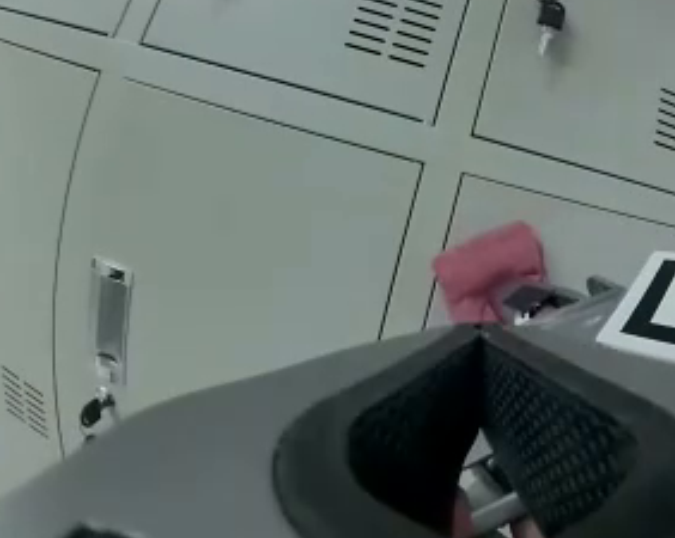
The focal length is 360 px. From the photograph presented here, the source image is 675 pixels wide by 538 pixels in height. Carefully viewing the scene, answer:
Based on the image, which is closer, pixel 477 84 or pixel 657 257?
pixel 657 257

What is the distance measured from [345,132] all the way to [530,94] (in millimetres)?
154

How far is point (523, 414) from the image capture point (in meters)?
0.089

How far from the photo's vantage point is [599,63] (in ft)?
0.713

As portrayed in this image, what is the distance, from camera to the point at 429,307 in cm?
28.6

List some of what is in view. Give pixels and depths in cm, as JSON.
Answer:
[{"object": "cloth", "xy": [491, 266], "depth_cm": 24.6}]

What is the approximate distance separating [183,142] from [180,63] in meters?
0.065

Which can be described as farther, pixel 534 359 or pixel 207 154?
pixel 207 154

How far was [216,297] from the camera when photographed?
1.012ft

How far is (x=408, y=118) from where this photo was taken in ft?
0.837

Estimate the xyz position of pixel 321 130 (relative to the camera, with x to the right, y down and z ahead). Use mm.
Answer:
(-16, -102, 267)

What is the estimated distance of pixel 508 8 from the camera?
22.0 cm

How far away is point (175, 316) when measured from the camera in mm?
318

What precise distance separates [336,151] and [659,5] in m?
0.351

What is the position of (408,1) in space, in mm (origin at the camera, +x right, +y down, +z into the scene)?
(43, -210, 233)

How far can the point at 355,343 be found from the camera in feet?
0.984

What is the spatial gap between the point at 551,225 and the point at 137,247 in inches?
13.38

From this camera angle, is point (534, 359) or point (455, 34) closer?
point (534, 359)
